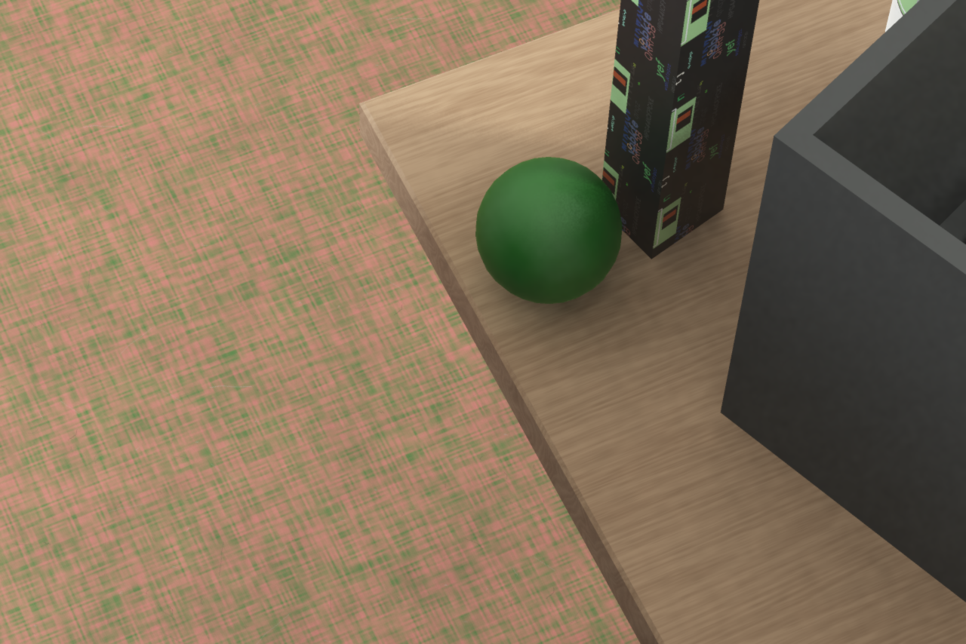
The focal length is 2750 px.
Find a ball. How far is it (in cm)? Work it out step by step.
Position in the image: (549, 230)
Edge pixels: (516, 165), (581, 295)
Apparent size = √((581 − 516)² + (295 − 165)²) = 145 px
True size ≈ 6.7 cm
Distance from the camera = focal length × true size ÷ apparent size = 2750 × 6.7 ÷ 145 = 127.1 cm
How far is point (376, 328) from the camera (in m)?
2.190
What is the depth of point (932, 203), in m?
1.306
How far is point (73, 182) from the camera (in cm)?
225.8
